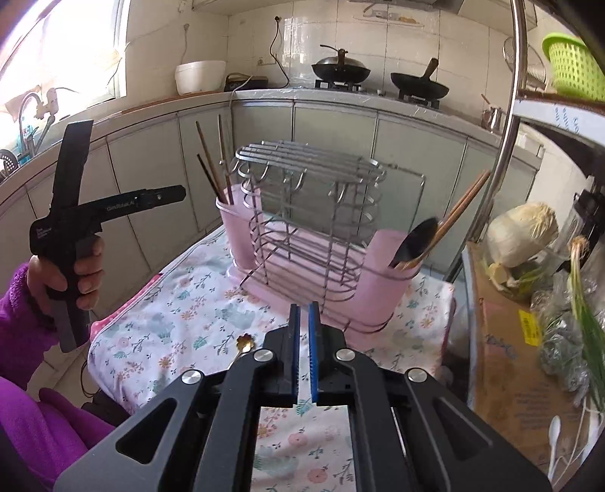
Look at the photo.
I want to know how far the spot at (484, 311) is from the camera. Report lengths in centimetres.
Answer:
Approximately 31.9 cm.
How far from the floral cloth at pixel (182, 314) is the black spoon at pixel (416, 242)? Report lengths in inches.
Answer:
Approximately 14.0 in.
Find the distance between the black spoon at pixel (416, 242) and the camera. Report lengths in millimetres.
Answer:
Approximately 154 mm.
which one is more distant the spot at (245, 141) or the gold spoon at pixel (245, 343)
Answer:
The spot at (245, 141).
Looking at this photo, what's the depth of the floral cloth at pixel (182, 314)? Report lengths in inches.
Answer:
Approximately 13.3 in.
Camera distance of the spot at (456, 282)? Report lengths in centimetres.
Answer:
Approximately 104.6 cm.
